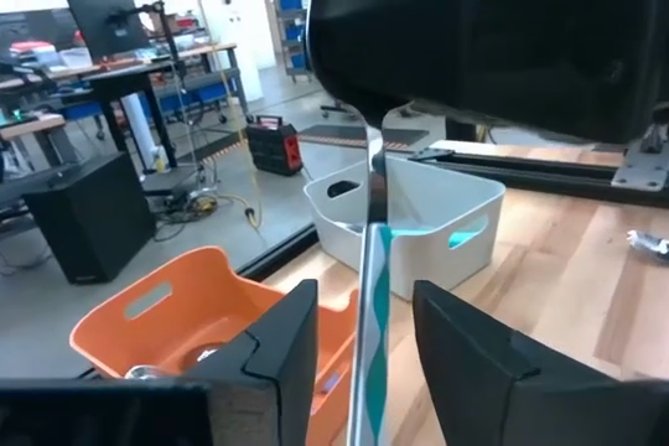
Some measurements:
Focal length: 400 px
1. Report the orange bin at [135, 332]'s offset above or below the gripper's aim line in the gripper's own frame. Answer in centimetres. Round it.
Down by 14 cm
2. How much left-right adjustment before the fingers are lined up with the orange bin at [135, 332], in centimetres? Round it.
Left by 18 cm
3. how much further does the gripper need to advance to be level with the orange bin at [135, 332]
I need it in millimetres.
190 mm
